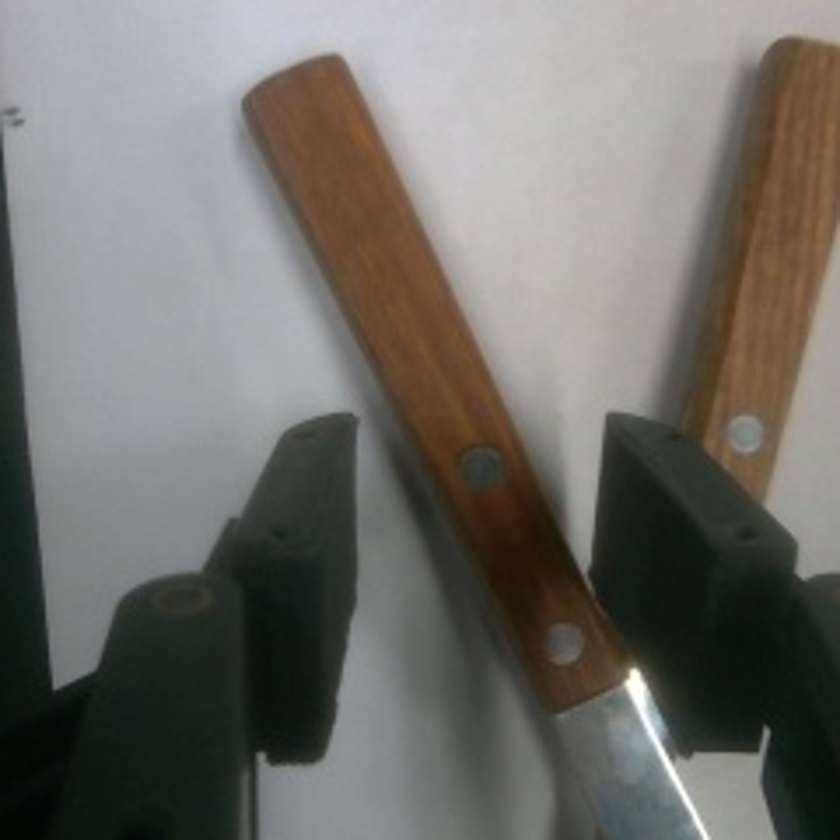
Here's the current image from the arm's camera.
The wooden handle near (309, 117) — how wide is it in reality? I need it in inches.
0.6
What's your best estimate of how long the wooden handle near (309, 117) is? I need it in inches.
3.8
